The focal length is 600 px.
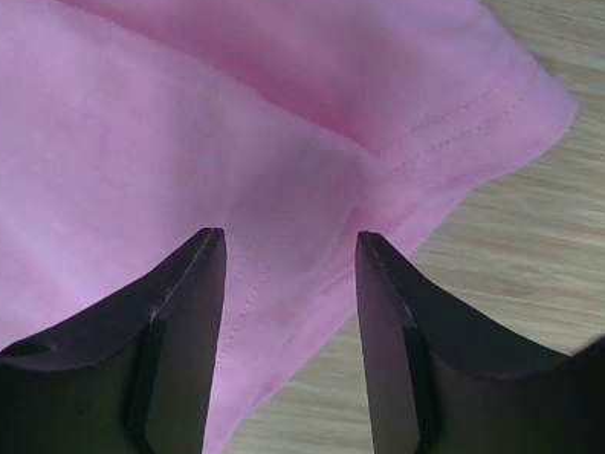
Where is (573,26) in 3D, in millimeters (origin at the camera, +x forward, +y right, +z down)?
(153, 71, -52)

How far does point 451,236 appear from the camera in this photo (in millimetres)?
180

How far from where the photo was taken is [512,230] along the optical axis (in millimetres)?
181

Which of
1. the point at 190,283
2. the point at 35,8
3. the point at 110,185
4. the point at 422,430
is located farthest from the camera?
the point at 110,185

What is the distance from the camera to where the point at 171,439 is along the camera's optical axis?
9.3cm

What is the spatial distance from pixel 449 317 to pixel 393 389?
1.4 cm

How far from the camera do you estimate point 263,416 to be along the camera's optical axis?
208 millimetres

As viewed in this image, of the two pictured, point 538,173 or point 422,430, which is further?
point 538,173

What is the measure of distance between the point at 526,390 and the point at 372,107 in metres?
0.114

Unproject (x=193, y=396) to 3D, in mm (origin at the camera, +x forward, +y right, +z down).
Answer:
(112, -20, 31)

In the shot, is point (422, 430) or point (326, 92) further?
point (326, 92)

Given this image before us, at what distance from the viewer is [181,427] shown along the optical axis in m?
0.101

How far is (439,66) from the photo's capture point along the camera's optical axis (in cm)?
14.7

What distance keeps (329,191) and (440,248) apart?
4.5 cm

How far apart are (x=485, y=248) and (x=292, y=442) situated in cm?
9.6

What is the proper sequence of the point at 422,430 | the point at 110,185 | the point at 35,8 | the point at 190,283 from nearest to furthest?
the point at 422,430 < the point at 190,283 < the point at 35,8 < the point at 110,185

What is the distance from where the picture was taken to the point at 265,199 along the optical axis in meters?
0.158

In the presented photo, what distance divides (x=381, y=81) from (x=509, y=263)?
7.5 cm

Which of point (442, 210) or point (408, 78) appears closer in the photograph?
point (408, 78)

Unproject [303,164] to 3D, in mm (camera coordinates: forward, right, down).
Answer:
(153, 0, -16)

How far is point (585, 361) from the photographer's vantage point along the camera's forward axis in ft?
0.130

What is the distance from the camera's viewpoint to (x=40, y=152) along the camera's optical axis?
0.150 meters

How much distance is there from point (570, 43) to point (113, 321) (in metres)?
0.134
